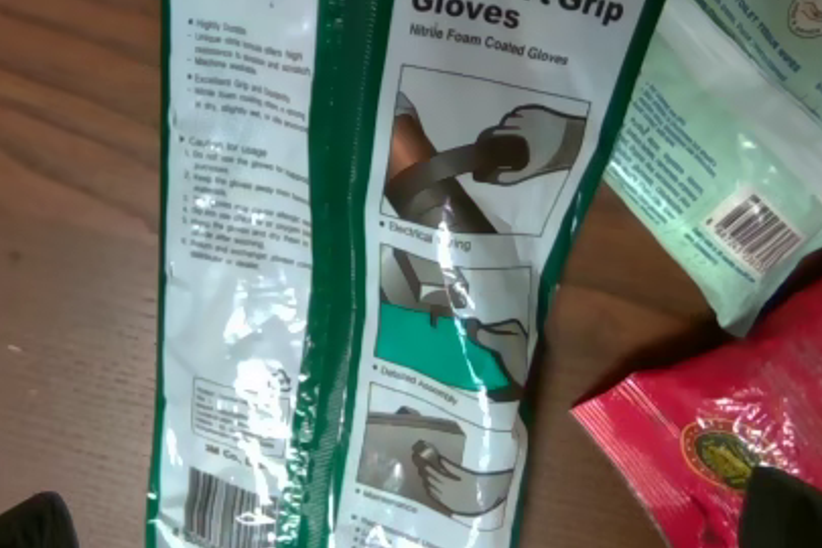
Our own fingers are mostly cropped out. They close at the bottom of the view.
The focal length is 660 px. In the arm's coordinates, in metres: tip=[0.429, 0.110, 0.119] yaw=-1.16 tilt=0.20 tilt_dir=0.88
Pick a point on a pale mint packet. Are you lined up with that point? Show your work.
Pale mint packet: at (778, 134)
Going straight down, the gripper lands at: (424, 333)
Gap right in the image ≈ 0.091 m
Gap up in the image ≈ 0.057 m
Image right, in the arm's axes = (cos(yaw), sin(yaw)) = (cos(-1.16), sin(-1.16)) = (0.399, -0.917)
Image up, in the arm's axes = (-sin(yaw), cos(yaw)) = (0.917, 0.399)
Move = gap right × image right + gap up × image up = 0.091 × (0.399, -0.917) + 0.057 × (0.917, 0.399) = (0.089, -0.061) m
New position = tip + move = (0.429, 0.110) + (0.089, -0.061) = (0.518, 0.049) m
Length of the move = √(0.089² + (-0.061)²) = 0.108 m
Lined up (within 0.02 m)? 0.108 ≥ 0.02, so no
